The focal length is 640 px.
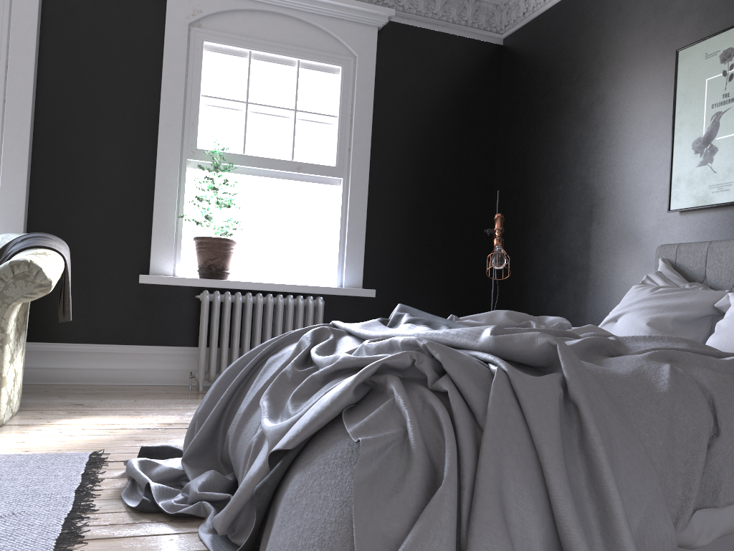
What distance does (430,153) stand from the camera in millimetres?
6165

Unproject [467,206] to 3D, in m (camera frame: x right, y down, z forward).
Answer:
(1.00, -0.81, 6.30)

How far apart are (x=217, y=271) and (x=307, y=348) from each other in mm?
2963

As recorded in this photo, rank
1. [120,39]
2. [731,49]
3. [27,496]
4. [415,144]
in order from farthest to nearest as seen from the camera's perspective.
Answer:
[415,144], [120,39], [731,49], [27,496]

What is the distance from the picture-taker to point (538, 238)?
564 centimetres

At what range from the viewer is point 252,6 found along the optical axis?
5.44 m

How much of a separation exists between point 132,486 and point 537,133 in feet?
15.1

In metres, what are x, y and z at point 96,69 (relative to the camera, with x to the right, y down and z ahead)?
(-2.20, -1.77, 5.17)

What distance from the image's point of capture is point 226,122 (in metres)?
5.43

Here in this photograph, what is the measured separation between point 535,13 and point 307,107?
2.28 meters

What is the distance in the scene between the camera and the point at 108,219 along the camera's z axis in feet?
17.1

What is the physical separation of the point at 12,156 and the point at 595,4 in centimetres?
472

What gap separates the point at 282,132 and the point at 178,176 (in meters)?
0.98

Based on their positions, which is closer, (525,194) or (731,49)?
(731,49)

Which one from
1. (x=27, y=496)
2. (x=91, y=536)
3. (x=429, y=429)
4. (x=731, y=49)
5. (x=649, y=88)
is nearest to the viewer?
(x=429, y=429)

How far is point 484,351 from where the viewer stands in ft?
6.24

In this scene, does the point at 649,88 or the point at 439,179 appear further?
the point at 439,179

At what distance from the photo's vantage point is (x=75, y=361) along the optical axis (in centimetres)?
511

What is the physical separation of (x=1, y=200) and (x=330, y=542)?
4509 millimetres

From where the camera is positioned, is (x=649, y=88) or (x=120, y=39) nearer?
(x=649, y=88)

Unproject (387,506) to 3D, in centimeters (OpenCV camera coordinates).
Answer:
(5, 50, 145)

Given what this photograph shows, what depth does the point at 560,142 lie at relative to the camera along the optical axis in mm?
5429

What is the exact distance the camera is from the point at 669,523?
1.69m
